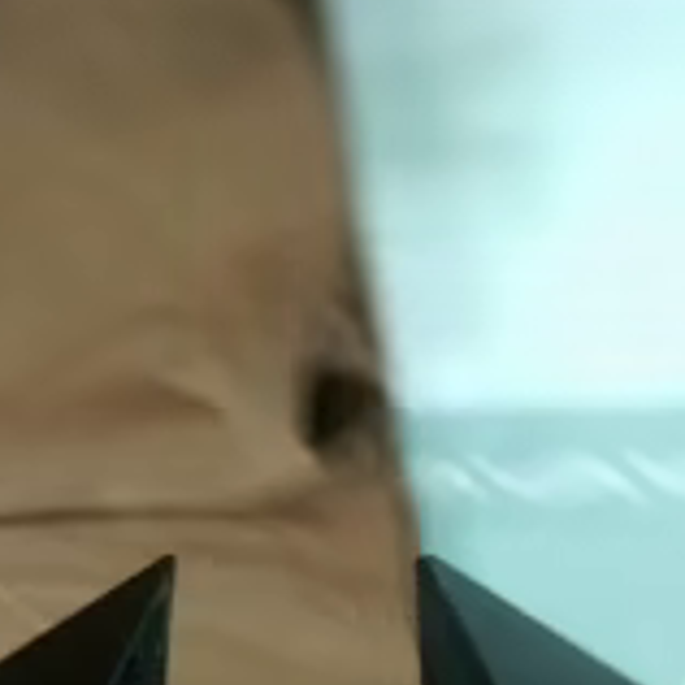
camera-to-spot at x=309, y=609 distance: 28.3 cm
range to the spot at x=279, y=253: 23.9 cm
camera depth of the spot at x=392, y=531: 26.0 cm
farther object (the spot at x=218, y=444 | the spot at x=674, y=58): The spot at x=218, y=444
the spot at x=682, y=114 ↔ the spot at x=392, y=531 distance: 12.5 cm
